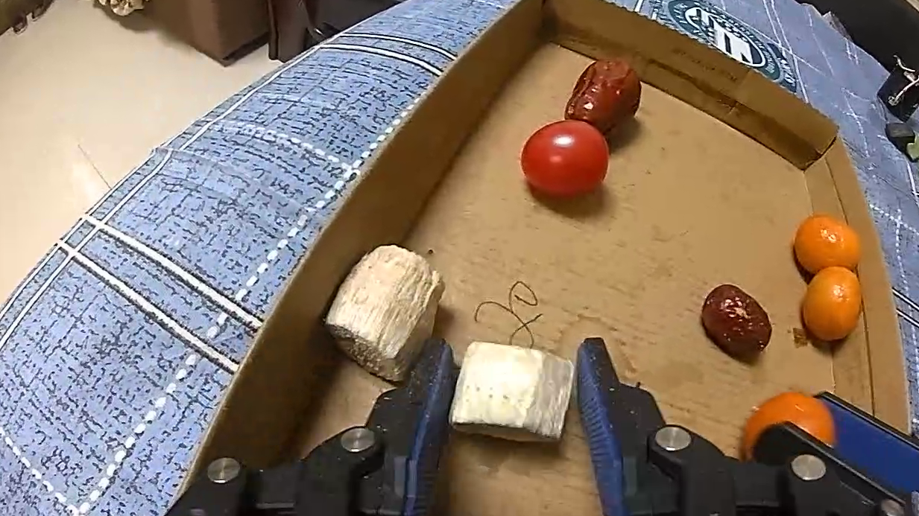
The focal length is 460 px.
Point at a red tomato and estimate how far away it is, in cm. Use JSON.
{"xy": [565, 155], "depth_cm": 16.1}
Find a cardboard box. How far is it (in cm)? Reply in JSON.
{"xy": [723, 162], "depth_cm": 22.9}
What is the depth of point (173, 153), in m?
0.145
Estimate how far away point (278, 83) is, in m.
0.180
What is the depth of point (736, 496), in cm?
6.3
